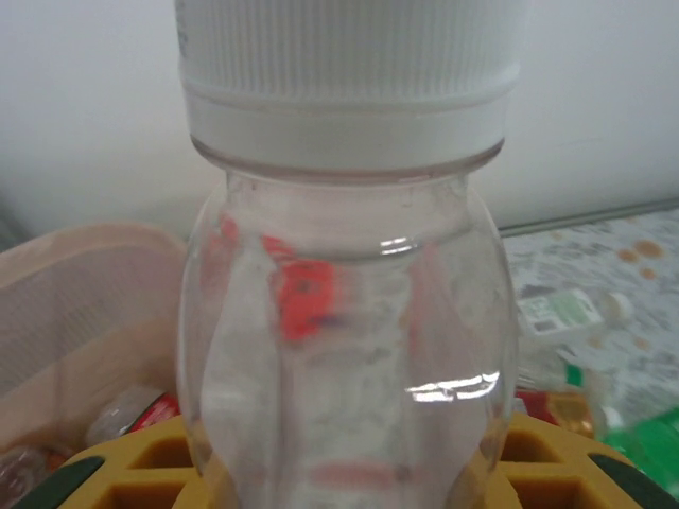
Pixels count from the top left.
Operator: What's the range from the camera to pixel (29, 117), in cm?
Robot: About 46.2 centimeters
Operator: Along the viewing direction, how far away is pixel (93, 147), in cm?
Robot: About 50.2 centimeters
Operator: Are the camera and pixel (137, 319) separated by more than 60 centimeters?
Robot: No
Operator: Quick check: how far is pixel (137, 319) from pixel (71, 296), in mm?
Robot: About 62 millimeters
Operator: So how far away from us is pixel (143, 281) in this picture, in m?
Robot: About 0.329 meters
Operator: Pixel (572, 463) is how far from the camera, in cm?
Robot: About 6.0 centimeters
